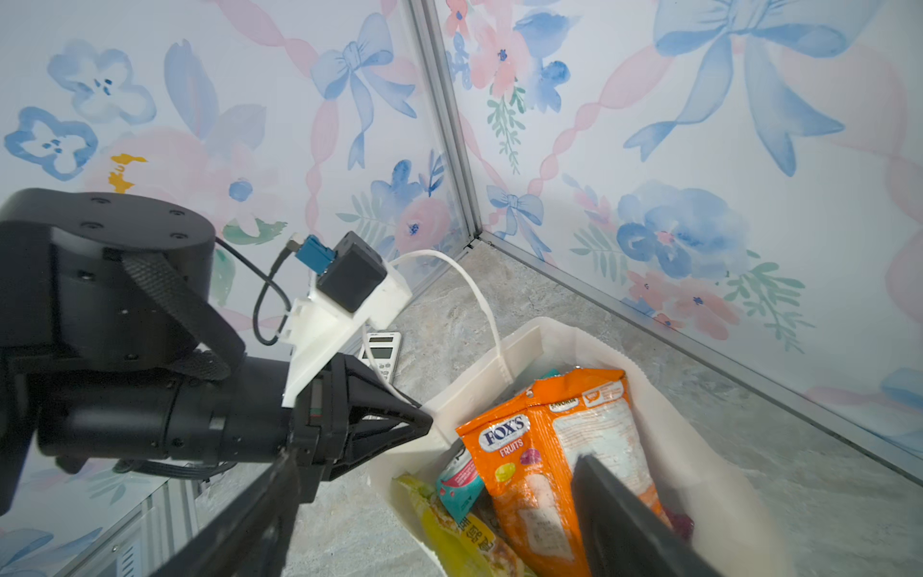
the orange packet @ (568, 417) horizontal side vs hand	right
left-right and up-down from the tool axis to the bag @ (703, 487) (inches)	6.7 to the right and 4.3 down
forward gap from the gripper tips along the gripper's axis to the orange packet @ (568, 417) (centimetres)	11.2
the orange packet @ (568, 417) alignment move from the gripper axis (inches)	4.0 to the right and 4.0 down
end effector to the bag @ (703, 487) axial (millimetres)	66
